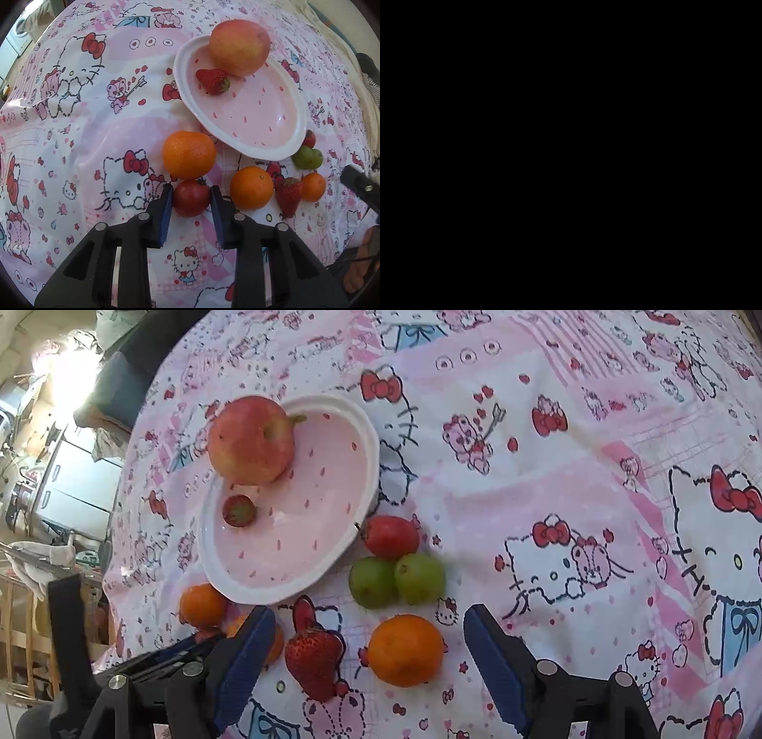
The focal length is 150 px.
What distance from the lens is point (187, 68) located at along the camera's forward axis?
0.490 ft

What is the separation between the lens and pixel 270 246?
2.39 inches

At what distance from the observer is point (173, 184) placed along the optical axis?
12.9 centimetres

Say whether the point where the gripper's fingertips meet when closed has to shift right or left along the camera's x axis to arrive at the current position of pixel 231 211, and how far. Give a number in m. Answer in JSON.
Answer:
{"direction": "right", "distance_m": 0.026}

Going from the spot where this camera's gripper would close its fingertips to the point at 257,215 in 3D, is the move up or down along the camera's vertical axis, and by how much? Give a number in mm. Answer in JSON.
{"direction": "down", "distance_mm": 31}

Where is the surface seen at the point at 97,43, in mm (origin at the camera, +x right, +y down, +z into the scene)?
(-121, -141, 121)

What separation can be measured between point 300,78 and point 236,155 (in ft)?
0.733

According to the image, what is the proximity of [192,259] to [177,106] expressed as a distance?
0.145m

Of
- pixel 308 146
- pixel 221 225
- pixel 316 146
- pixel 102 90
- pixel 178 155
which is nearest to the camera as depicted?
pixel 221 225

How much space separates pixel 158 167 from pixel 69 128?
4.06 inches

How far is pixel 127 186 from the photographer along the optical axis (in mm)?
115

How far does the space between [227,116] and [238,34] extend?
9.9cm

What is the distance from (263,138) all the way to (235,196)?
0.086 m

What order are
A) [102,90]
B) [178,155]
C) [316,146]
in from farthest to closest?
1. [316,146]
2. [102,90]
3. [178,155]

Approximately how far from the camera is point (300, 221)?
144mm

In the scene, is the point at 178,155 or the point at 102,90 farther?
the point at 102,90

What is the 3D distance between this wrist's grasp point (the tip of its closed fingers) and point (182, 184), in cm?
2.1

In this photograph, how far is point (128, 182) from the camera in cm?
11.6

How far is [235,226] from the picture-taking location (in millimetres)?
72

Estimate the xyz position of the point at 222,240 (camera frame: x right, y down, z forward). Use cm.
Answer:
(1.7, 4.7, 6.6)

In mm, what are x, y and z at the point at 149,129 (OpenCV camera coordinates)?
(-38, -20, 128)

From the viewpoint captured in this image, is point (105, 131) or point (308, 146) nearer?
point (105, 131)

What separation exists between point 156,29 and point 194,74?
0.318 feet

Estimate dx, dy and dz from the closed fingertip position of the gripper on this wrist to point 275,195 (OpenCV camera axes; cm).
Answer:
(9.7, 1.5, 1.3)

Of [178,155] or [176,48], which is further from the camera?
[176,48]

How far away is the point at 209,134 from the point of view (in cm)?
14.5

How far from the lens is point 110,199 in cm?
10.8
